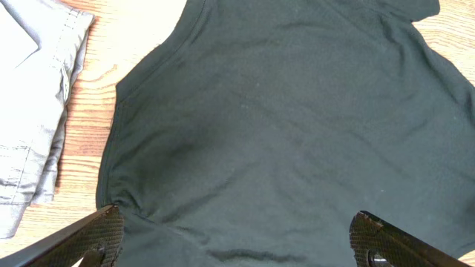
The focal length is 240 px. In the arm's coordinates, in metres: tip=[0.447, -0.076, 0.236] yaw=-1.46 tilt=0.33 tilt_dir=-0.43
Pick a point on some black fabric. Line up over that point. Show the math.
Black fabric: pixel (282, 126)
Where the gripper would land: (207, 128)
Offset right in the picture ≈ 0.107 m
Offset up in the picture ≈ 0.000 m
Picture right, in the arm's axes = (cos(yaw), sin(yaw)) = (cos(-1.46), sin(-1.46)) = (0.111, -0.994)
Picture up, in the arm's axes = (-sin(yaw), cos(yaw)) = (0.994, 0.111)
Move = offset right * picture right + offset up * picture up = 0.107 * (0.111, -0.994) + 0.000 * (0.994, 0.111) = (0.012, -0.106) m
Goal = tip + move = (0.447, -0.076) + (0.012, -0.106) = (0.459, -0.182) m
Distance to move = sqrt(0.012^2 + (-0.106)^2) = 0.107 m
Lined up before moving (within 0.02 m)? 0.107 >= 0.02, so no
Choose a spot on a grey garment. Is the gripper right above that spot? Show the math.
Grey garment: pixel (30, 89)
Where the gripper would land: (207, 128)
Offset right in the picture ≈ -0.180 m
Offset up in the picture ≈ 0.050 m
Picture right, in the arm's axes = (cos(yaw), sin(yaw)) = (cos(-1.46), sin(-1.46)) = (0.111, -0.994)
Picture up, in the arm's axes = (-sin(yaw), cos(yaw)) = (0.994, 0.111)
Move = offset right * picture right + offset up * picture up = -0.180 * (0.111, -0.994) + 0.050 * (0.994, 0.111) = (0.030, 0.184) m
Goal = tip + move = (0.447, -0.076) + (0.030, 0.184) = (0.477, 0.108) m
Distance to move = sqrt(0.030^2 + 0.184^2) = 0.186 m
Lined up (within 0.02 m)? 0.186 >= 0.02, so no
